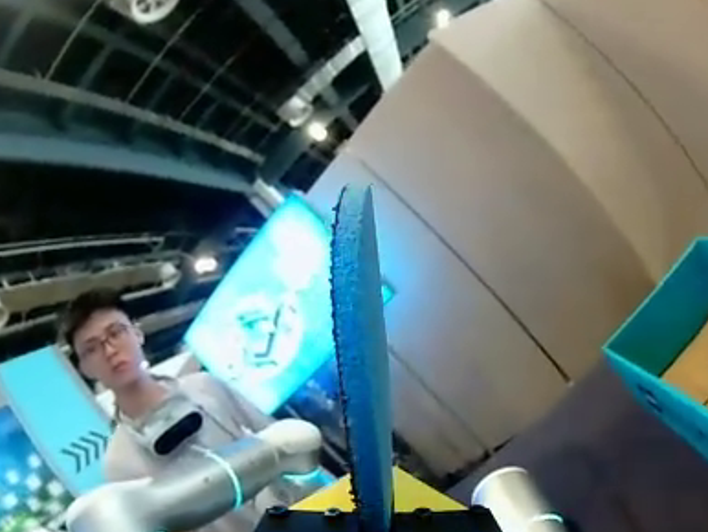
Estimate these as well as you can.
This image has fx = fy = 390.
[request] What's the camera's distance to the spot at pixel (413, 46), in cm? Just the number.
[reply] 609.7
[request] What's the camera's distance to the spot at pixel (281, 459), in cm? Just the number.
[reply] 60.2
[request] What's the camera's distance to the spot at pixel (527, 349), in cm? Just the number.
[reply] 179.5
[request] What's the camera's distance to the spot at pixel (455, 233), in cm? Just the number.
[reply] 178.1
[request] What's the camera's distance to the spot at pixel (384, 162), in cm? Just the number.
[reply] 182.6
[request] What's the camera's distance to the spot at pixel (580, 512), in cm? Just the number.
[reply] 43.3
